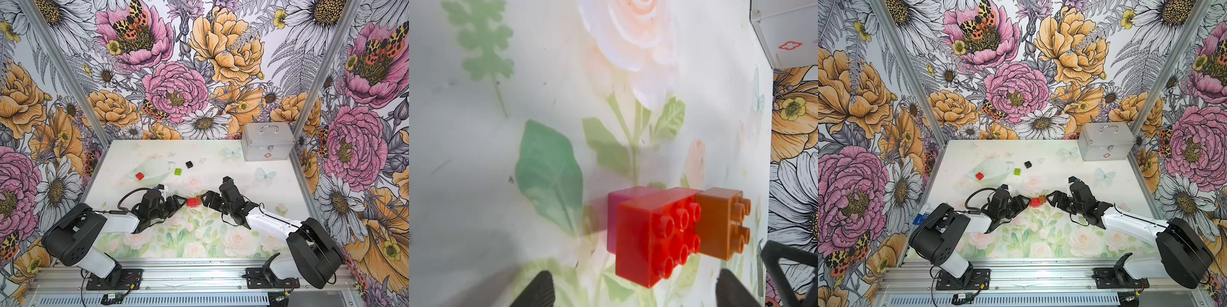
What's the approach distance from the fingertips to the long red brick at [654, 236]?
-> 1.7 cm
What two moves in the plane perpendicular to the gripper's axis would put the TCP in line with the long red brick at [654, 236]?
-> right by 0.7 cm, up by 0.6 cm
